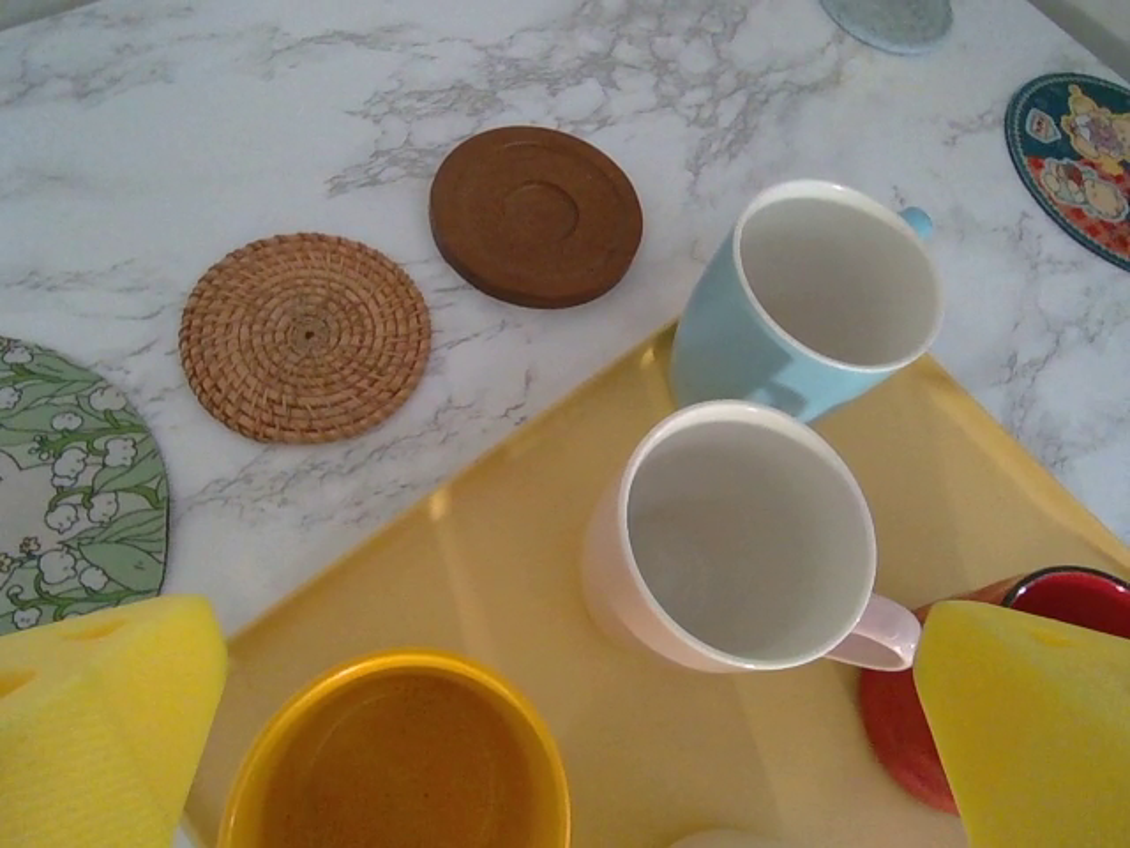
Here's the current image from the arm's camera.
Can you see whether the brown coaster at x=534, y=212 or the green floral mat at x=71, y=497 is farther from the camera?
the brown coaster
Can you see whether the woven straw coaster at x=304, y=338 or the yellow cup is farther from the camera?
the woven straw coaster
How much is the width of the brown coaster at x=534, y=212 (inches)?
4.3 in
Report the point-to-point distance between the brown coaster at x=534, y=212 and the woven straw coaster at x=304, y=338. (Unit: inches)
5.2 in
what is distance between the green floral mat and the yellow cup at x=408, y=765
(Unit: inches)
6.5 in
